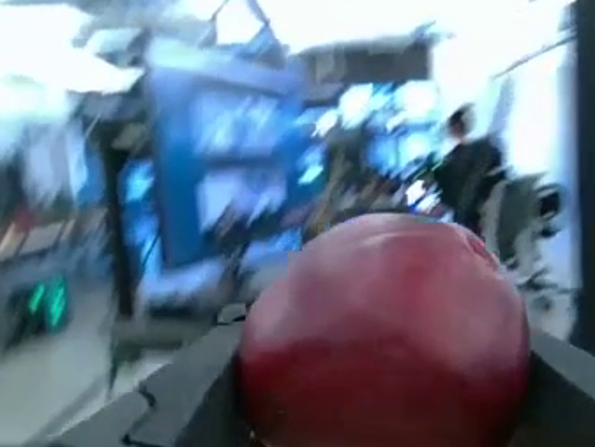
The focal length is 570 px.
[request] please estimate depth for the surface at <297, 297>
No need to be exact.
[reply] 9cm
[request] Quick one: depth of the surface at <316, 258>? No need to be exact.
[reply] 9cm
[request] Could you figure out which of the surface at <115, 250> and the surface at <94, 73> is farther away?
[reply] the surface at <94, 73>
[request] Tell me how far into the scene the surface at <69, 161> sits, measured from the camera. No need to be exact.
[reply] 489cm
